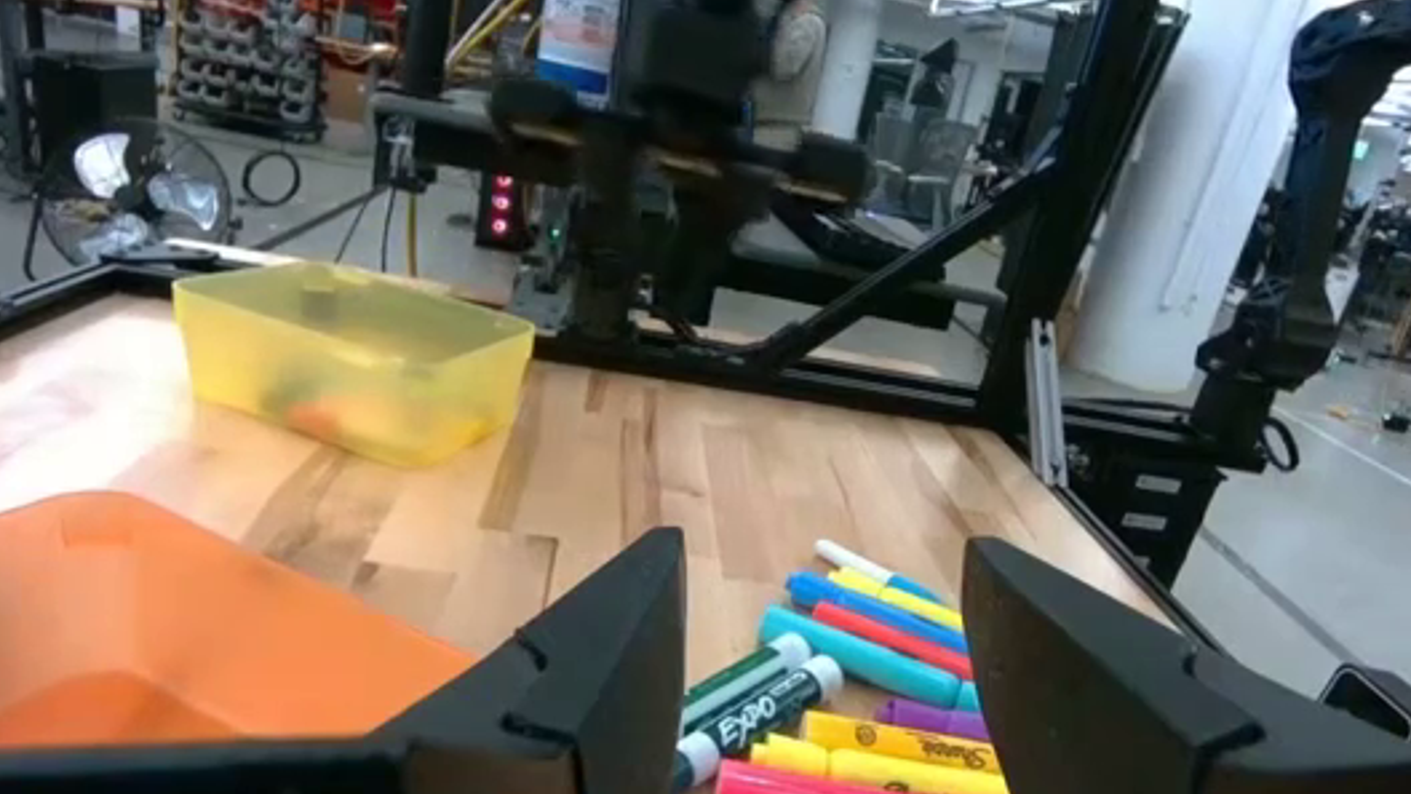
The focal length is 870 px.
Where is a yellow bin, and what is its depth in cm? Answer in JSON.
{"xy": [370, 362], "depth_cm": 46.9}
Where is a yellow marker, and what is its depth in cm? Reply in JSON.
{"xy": [835, 731], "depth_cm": 34.1}
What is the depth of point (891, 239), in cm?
106.4
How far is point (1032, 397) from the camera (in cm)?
72.8
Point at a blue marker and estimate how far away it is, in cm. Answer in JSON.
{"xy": [883, 667], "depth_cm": 38.9}
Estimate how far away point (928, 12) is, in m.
4.383
